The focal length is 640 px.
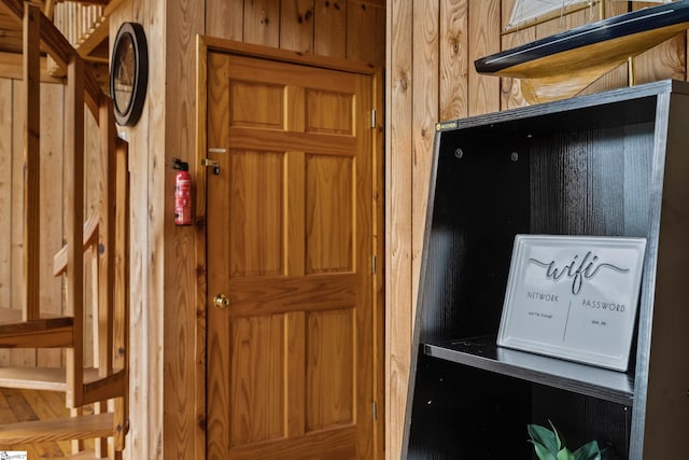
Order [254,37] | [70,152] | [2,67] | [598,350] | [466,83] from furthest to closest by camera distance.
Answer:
1. [2,67]
2. [254,37]
3. [70,152]
4. [466,83]
5. [598,350]

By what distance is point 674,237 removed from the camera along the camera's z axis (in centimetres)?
89

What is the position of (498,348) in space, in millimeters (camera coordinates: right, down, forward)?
(290, 222, 1207)

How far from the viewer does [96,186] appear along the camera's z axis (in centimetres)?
571

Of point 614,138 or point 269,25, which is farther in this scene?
point 269,25

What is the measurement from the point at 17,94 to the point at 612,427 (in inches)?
217

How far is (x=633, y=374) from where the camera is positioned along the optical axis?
99 cm

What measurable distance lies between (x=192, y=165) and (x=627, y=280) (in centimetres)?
225

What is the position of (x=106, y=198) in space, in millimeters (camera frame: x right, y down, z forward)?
(-957, -125, 2582)

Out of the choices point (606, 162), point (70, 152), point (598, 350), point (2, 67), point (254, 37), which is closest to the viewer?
point (598, 350)

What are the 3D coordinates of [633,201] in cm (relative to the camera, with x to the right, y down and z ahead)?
(54, -5, 121)

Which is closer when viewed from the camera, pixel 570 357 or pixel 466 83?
pixel 570 357

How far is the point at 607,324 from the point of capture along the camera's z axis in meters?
1.06

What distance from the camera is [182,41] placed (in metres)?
2.90

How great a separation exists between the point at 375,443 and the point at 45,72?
416 centimetres

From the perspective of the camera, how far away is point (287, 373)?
3.23 metres

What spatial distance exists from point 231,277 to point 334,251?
0.60 metres

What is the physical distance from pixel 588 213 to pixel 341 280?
221cm

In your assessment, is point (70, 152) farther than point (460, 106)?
Yes

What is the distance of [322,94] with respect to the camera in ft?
11.0

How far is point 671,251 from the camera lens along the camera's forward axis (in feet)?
2.90

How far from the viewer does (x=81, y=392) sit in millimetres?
2428

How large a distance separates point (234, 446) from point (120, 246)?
3.59ft
